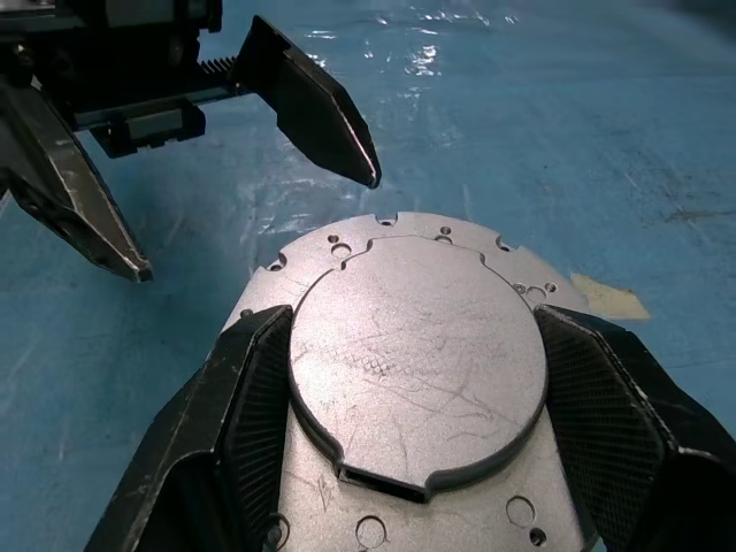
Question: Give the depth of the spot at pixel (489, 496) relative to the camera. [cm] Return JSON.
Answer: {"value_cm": 7.9}

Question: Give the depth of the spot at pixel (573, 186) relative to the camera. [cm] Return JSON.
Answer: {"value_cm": 25.2}

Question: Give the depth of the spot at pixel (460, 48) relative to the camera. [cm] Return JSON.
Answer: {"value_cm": 39.8}

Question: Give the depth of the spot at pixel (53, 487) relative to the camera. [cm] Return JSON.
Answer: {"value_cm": 13.3}

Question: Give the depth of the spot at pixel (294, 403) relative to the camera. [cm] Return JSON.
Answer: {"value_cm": 8.7}

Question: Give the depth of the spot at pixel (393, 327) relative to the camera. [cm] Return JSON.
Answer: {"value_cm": 9.6}

